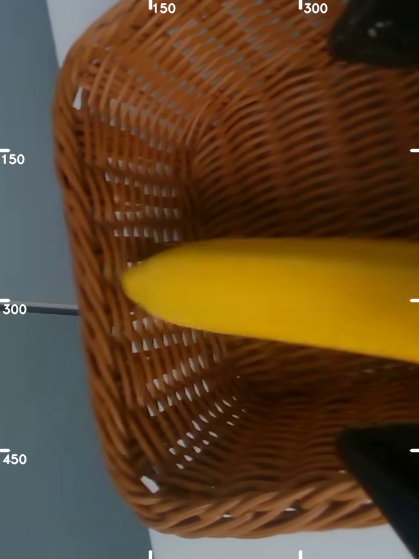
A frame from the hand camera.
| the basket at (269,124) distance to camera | 23.1 centimeters |
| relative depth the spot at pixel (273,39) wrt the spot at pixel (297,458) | 4.3 centimeters |
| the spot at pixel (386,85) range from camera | 20.7 centimeters |
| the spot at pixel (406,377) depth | 19.6 centimeters |
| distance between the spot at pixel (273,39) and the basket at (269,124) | 3.2 centimeters |
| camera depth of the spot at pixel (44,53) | 46.6 centimeters |
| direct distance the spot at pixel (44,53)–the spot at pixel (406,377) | 40.1 centimeters |
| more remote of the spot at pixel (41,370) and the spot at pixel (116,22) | the spot at pixel (41,370) |
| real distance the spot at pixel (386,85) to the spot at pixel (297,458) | 13.5 centimeters |
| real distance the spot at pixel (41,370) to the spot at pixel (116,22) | 26.5 centimeters |
